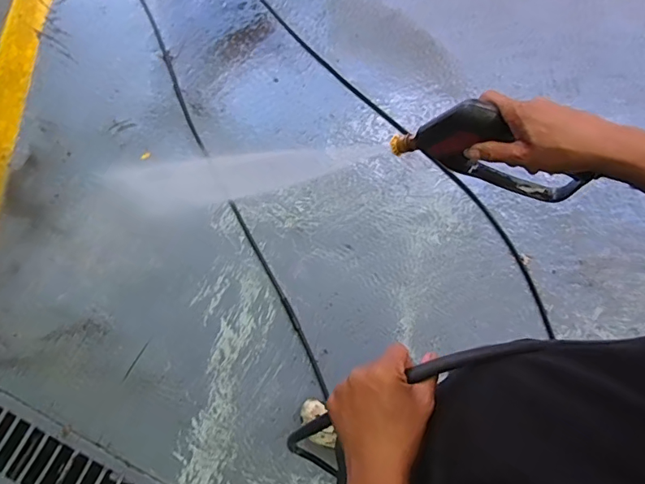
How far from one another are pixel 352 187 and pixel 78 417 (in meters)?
1.106

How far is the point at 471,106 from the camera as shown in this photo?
509 mm

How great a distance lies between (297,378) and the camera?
142.2 centimetres

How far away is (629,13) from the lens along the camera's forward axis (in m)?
1.808

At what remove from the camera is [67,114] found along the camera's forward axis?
5.550ft

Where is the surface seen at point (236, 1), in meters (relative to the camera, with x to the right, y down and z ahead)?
(-0.345, -0.970, 1.907)

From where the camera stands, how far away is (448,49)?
1812 millimetres

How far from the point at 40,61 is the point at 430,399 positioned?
1.893 meters

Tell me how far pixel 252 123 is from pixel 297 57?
1.090ft

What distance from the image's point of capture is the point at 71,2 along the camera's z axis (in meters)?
1.826

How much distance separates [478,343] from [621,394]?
120.3 centimetres

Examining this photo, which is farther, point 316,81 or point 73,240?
point 316,81

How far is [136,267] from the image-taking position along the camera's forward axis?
1525mm

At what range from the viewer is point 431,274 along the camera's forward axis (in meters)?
1.529

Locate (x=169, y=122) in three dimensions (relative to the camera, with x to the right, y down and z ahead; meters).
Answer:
(-0.548, -0.429, 1.694)

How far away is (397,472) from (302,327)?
1072mm

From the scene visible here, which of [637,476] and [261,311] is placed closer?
[637,476]

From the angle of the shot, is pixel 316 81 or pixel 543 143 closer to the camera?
pixel 543 143

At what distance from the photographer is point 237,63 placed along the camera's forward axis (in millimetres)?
1818

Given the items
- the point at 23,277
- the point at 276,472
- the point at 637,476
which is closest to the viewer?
the point at 637,476

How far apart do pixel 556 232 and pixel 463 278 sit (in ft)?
1.165

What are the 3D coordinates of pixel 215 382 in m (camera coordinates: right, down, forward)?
(-0.323, 0.423, 1.430)

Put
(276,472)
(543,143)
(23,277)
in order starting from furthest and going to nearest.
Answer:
1. (23,277)
2. (276,472)
3. (543,143)
